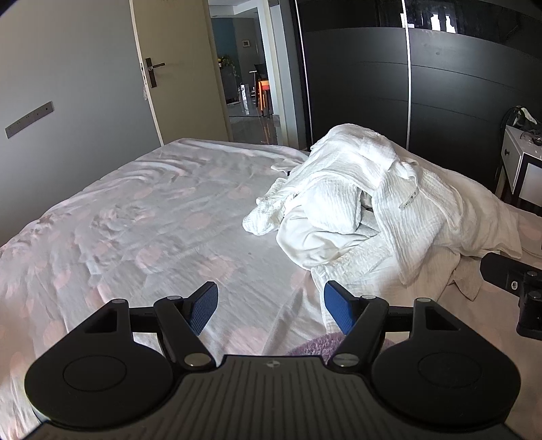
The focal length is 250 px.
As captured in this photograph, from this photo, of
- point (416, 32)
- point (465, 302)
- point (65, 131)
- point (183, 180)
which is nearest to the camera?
point (465, 302)

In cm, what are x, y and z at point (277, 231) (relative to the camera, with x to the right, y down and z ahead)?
(1.1, 1.0, 52.4)

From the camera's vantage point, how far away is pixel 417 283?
0.343 metres

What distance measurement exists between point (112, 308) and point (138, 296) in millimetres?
397

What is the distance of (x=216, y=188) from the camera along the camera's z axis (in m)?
0.718

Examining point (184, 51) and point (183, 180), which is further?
point (184, 51)

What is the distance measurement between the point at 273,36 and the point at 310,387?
2.007 meters

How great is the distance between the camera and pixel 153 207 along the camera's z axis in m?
0.684

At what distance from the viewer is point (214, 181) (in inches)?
29.70

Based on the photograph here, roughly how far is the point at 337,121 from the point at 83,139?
6.144 feet

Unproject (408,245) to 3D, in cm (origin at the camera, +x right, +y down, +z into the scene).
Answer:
(22.0, 3.1, 36.5)

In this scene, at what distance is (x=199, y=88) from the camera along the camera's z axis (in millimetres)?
1912

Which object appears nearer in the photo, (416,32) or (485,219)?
(485,219)

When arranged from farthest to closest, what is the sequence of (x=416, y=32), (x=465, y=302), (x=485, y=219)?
(x=416, y=32)
(x=485, y=219)
(x=465, y=302)

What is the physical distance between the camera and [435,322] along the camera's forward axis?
7.7 centimetres

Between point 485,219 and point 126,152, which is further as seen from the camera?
point 126,152

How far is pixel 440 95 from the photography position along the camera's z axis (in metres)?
1.053

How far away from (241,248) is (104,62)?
1.922 metres

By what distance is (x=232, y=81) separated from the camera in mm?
4840

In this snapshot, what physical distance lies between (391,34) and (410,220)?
1.364m

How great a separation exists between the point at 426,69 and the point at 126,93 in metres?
2.056

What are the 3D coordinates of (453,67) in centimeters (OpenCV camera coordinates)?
(98.4, -86.7, 90.0)

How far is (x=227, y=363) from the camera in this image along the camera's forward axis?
0.059 metres
